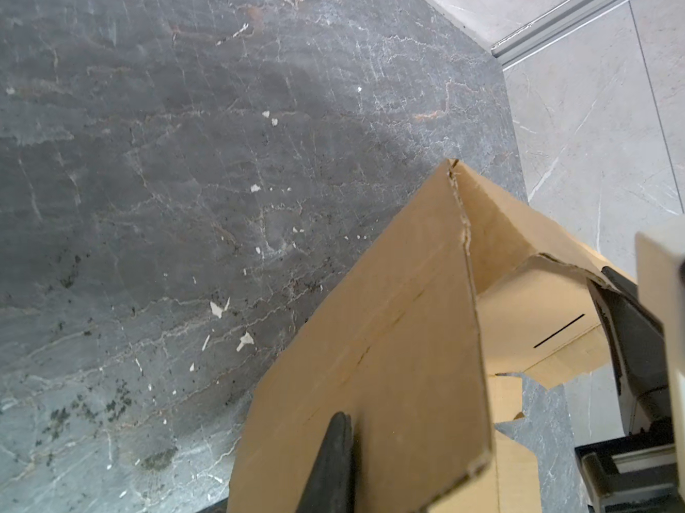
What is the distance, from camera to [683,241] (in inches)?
3.44

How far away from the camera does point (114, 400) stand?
168 millimetres

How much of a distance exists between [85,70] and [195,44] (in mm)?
66

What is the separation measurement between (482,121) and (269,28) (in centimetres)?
33.9

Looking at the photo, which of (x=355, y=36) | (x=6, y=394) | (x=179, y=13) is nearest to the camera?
(x=6, y=394)

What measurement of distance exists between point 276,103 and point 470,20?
44.0cm

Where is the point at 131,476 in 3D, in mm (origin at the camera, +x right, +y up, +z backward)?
(-95, -93, -168)

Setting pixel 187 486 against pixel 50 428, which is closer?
pixel 50 428

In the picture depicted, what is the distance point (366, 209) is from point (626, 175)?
459mm

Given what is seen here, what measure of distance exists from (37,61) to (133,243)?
88mm

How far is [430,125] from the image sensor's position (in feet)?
1.26

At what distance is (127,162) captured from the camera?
18.4 cm

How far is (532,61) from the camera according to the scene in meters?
0.57

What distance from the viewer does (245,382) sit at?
0.679ft

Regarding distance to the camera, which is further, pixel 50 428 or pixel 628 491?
pixel 50 428

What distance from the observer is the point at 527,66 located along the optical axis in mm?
581

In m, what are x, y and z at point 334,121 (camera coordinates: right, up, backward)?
(-0.006, 0.106, -0.285)

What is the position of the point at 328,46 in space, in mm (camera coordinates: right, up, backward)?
(-12, 171, -293)

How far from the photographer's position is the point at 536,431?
44.0 centimetres

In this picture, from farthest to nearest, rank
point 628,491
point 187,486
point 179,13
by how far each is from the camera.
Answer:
point 179,13 > point 187,486 > point 628,491

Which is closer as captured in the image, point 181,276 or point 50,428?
point 50,428

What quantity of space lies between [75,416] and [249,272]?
99 mm

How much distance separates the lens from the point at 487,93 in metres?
0.50
